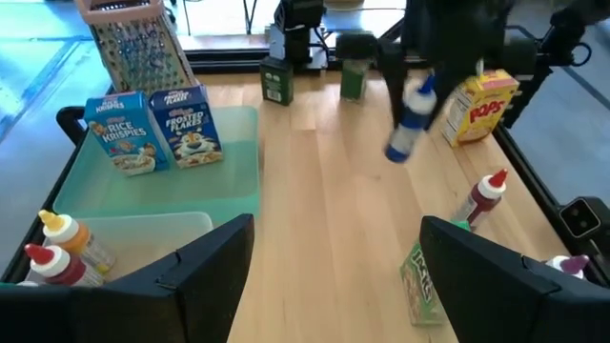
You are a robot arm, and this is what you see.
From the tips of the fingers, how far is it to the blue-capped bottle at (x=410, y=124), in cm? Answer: 25.4 centimeters
